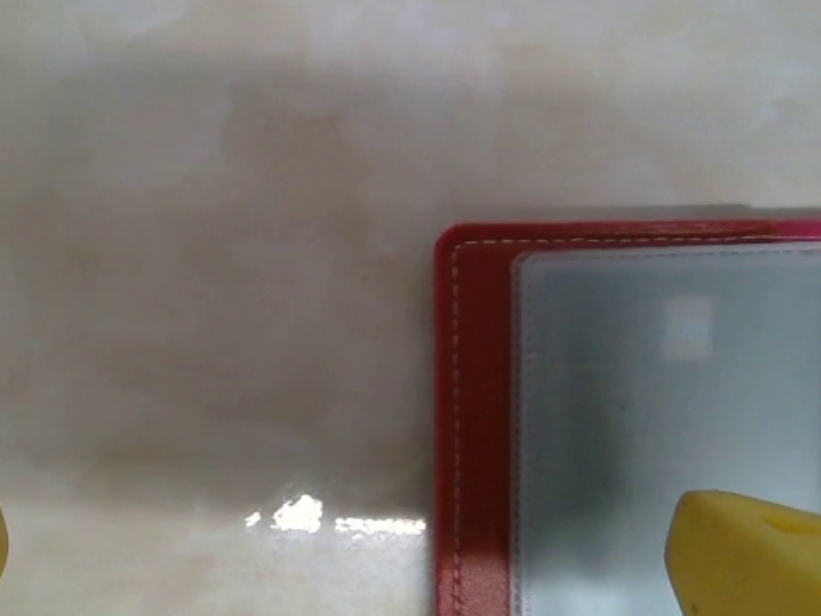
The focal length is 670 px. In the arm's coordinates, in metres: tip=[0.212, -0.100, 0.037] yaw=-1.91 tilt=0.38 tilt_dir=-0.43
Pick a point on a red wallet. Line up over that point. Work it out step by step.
Red wallet: pixel (476, 458)
Going straight down, the gripper lands at: (331, 450)
Offset right in the image ≈ 0.027 m
Offset up in the image ≈ -0.001 m
Image right, in the arm's axes = (cos(yaw), sin(yaw)) = (cos(-1.91), sin(-1.91)) = (-0.333, -0.943)
Image up, in the arm's axes = (-sin(yaw), cos(yaw)) = (0.943, -0.333)
Move = offset right × image right + offset up × image up = 0.027 × (-0.333, -0.943) + (-0.001) × (0.943, -0.333) = (-0.010, -0.025) m
Goal = tip + move = (0.212, -0.100) + (-0.010, -0.025) = (0.202, -0.125) m
Length of the move = √((-0.010)² + (-0.025)²) = 0.027 m
Lined up before the move (within 0.02 m)? 0.027 ≥ 0.02, so no
